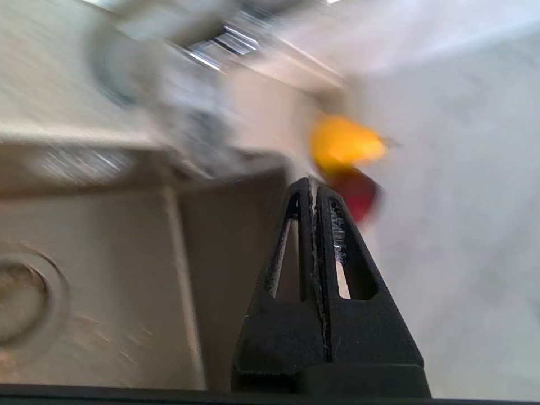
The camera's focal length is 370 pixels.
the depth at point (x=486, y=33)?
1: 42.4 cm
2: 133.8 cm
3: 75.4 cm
1
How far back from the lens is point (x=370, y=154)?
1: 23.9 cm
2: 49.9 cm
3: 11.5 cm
2
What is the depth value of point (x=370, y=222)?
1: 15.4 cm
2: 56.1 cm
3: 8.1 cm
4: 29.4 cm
2
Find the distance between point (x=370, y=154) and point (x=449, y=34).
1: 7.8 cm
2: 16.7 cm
2
